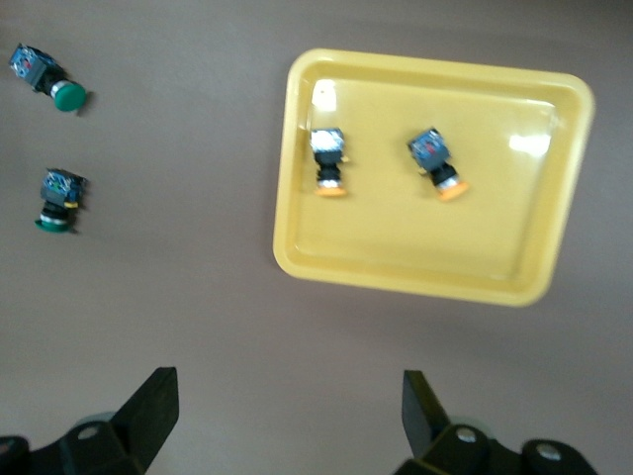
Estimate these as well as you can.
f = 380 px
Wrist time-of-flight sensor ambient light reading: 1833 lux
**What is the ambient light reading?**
The ambient light reading is 1833 lux.

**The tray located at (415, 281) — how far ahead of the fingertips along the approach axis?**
approx. 30.8 centimetres

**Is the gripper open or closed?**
The gripper is open.

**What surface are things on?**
They are on a plain, smooth grey surface.

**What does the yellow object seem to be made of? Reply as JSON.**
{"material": "plastic"}

